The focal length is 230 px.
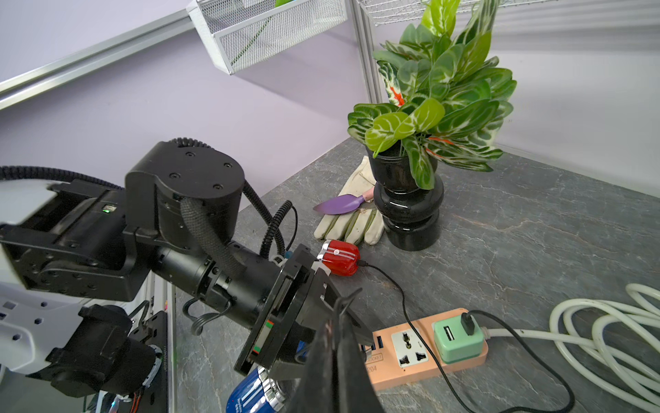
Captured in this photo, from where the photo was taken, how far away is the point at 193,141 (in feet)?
0.57

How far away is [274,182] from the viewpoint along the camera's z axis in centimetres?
68.0

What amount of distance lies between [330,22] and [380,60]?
0.27 meters

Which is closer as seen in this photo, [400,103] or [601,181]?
[400,103]

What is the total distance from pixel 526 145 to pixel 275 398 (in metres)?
0.59

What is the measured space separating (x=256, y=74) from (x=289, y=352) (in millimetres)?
576

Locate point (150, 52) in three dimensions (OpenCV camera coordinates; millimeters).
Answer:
(-357, -272, 454)

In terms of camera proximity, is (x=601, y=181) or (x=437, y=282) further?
(x=601, y=181)

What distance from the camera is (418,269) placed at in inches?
14.20

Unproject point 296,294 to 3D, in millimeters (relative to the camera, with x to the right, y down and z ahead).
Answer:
(-26, 67, 176)

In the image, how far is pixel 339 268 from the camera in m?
0.38

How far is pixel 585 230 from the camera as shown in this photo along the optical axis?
12.76 inches

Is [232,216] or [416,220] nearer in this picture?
[232,216]

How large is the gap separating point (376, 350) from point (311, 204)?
0.34m

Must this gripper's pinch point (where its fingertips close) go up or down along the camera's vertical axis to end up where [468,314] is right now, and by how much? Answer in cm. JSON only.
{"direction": "down", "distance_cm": 5.1}

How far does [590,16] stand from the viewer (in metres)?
0.32

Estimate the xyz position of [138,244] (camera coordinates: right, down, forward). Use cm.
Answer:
(-13.8, 2.9, 16.5)

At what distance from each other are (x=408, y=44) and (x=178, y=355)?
1.762 feet

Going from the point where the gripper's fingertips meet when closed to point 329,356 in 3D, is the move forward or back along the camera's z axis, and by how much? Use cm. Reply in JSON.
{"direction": "back", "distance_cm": 2.4}

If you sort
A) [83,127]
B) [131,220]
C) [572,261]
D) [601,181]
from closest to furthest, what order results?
1. [131,220]
2. [572,261]
3. [601,181]
4. [83,127]

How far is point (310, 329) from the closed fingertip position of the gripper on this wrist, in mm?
114

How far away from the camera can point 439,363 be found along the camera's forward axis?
9.80 inches

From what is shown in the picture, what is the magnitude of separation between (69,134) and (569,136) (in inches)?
36.05

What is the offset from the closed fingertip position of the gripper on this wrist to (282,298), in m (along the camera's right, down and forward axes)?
(-0.037, 0.018, 0.078)

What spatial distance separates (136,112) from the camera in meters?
0.48

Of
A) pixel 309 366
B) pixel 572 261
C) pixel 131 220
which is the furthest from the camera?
pixel 572 261

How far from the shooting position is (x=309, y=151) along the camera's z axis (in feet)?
2.33
